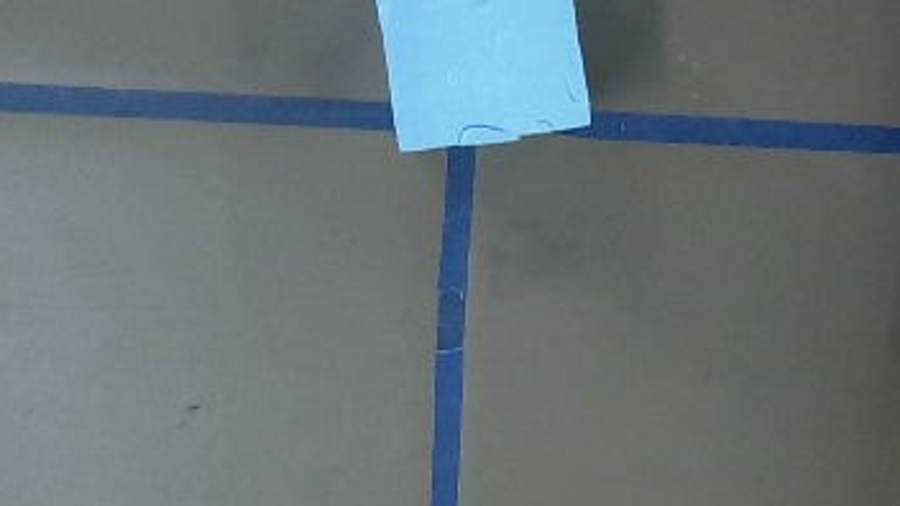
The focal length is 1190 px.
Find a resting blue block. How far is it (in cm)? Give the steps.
Pixel: (479, 16)
Opposite edges: (386, 51), (573, 26)
Apparent size = sqrt((573 - 386)**2 + (51 - 26)**2) = 189 px
Real size ~ 5.6 cm
Depth = focal length * real size / apparent size = 1190 * 5.6 / 189 = 35.3 cm
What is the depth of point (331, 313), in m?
0.430
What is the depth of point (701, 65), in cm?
41.7
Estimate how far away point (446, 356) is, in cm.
43.5
